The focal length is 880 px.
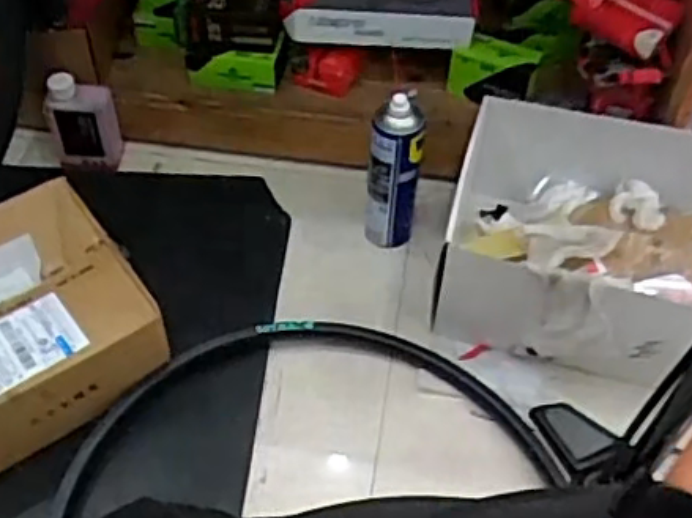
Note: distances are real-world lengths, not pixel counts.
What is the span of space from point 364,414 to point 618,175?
488 millimetres

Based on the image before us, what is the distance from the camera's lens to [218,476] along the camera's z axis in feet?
3.39

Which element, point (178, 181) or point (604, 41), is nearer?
point (604, 41)

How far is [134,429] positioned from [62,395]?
0.339 feet

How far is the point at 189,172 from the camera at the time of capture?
130.3 centimetres

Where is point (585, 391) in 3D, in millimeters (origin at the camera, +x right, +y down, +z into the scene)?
(284, 157, 1077)

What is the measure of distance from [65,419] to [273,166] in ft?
1.66

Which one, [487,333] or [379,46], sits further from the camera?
[379,46]

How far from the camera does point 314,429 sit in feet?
3.46

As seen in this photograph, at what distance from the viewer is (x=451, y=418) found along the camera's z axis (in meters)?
1.06

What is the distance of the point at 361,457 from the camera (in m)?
1.04

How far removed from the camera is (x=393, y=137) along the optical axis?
107.0 centimetres

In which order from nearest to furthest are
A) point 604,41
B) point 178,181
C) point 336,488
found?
point 336,488 < point 604,41 < point 178,181

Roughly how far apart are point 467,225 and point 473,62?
0.23m

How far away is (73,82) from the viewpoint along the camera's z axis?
1.17m

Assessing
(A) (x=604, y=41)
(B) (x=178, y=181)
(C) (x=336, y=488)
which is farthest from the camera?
(B) (x=178, y=181)

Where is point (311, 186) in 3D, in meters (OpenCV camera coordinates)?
(-0.053, -0.110, 1.328)

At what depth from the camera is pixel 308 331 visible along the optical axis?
108.3 cm

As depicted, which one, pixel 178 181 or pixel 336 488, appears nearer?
pixel 336 488

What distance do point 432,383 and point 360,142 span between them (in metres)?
0.39

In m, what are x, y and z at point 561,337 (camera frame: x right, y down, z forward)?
(0.245, 0.089, 1.029)

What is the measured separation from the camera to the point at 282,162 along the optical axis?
4.298 ft

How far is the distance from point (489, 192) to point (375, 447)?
1.374ft
